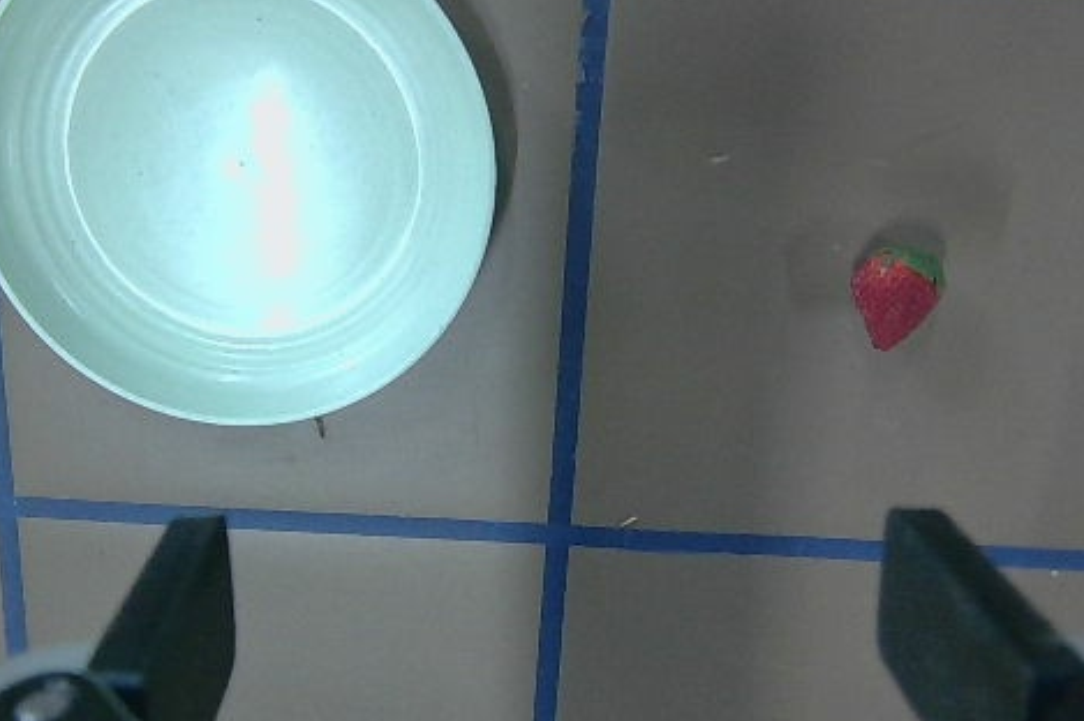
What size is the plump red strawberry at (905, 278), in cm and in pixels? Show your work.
True size: about 3.5 cm
Opposite edges: (865, 319), (928, 255)
Apparent size = sqrt((928 - 865)^2 + (319 - 255)^2) = 90 px
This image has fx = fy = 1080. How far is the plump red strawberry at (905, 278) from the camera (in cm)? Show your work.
Distance from the camera = focal length * true size / apparent size = 1080 * 3.5 / 90 = 42.0 cm
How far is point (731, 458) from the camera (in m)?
0.448
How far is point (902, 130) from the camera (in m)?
0.407
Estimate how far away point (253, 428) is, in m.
0.453
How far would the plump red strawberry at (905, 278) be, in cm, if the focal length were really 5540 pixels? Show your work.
Distance from the camera = focal length * true size / apparent size = 5540 * 3.5 / 90 = 215.4 cm
